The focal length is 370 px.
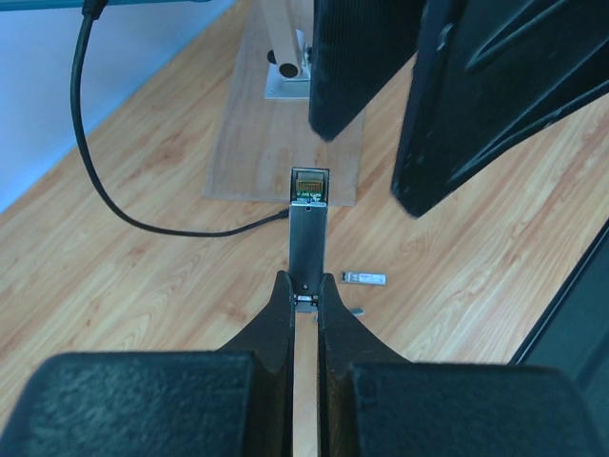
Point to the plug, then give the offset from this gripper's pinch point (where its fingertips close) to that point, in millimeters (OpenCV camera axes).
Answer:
(309, 233), offset (1, -20, -16)

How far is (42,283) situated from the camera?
53.8cm

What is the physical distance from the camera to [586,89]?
3.25 inches

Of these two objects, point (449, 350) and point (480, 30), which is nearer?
point (480, 30)

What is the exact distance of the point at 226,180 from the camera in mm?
542

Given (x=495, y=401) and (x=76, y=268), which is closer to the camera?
(x=495, y=401)

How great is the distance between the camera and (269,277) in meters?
0.49

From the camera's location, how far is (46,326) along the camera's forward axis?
512 mm

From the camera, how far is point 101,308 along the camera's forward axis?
0.51m

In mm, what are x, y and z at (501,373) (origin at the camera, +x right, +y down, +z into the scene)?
(17, 13, 33)

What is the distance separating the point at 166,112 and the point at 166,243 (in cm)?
23.6

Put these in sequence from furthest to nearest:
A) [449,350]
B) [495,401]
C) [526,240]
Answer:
1. [526,240]
2. [449,350]
3. [495,401]

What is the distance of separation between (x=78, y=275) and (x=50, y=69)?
0.31 m

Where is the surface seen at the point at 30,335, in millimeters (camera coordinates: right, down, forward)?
(-390, 145, 511)

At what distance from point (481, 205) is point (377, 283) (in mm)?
173

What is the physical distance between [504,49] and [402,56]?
0.08 m

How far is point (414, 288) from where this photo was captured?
457 millimetres

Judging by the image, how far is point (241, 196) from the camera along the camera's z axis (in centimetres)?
53.0
